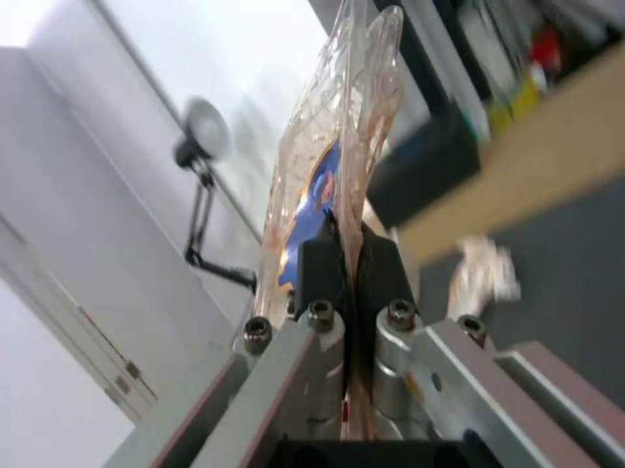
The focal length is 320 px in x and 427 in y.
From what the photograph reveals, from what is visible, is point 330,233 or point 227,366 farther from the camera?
point 330,233

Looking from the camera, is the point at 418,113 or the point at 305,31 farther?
the point at 418,113

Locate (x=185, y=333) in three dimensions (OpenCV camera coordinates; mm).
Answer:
(-484, 281, 1191)

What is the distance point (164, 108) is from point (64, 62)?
16.06 inches

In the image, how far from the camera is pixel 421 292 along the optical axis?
47.6cm

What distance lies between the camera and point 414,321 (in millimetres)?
93

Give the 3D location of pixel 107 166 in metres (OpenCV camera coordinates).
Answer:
(-0.750, -0.185, 1.145)

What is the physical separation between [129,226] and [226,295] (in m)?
0.401

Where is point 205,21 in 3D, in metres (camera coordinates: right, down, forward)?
(-0.283, -0.416, 0.821)

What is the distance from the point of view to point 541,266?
352 mm

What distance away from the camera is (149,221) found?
3.991 feet

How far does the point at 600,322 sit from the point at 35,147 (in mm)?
1331

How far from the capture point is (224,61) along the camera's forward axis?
85.0 centimetres

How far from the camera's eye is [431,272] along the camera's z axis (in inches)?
19.46

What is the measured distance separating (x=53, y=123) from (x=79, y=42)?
0.717 feet

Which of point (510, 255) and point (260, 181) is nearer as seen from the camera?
point (510, 255)

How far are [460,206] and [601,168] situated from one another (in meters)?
0.198

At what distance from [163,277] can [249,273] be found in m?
0.396

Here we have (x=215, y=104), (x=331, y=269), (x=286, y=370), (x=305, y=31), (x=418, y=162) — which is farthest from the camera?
(x=215, y=104)

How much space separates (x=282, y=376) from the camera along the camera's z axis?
7.1cm

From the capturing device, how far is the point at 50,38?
1050mm

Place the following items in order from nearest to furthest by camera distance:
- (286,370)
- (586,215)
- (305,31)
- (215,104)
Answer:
1. (286,370)
2. (586,215)
3. (305,31)
4. (215,104)

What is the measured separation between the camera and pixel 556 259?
345 mm
